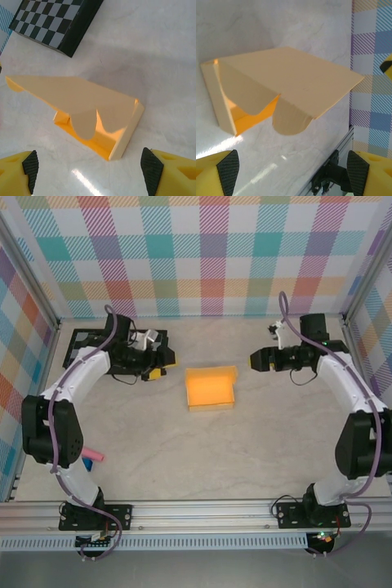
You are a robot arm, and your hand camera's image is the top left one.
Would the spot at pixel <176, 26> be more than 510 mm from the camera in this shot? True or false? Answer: false
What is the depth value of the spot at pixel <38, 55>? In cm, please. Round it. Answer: The camera is 50 cm from the spot at pixel <38, 55>.
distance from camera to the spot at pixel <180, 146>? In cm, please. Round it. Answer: Depth: 24 cm.
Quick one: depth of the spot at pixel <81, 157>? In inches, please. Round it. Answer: Close to 13 in.
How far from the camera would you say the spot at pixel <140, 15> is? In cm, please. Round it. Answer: That's 34 cm.
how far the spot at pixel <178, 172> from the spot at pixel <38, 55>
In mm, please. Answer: About 515 mm apart.
